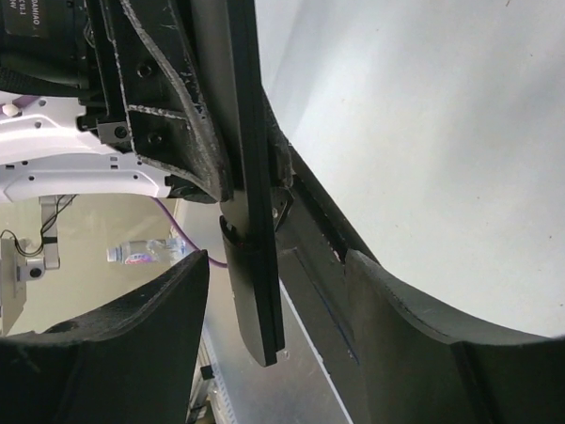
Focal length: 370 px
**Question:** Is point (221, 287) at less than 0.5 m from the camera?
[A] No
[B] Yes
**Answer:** [A] No

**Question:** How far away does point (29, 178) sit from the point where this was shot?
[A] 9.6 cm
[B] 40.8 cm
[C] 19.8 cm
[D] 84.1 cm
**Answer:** [B] 40.8 cm

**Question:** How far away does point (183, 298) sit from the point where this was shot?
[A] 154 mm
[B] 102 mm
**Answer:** [B] 102 mm

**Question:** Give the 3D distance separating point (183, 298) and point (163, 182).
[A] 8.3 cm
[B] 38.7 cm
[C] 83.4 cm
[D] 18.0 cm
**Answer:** [B] 38.7 cm

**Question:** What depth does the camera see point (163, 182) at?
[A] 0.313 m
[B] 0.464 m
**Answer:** [B] 0.464 m

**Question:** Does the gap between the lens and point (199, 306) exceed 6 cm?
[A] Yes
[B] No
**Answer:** [A] Yes

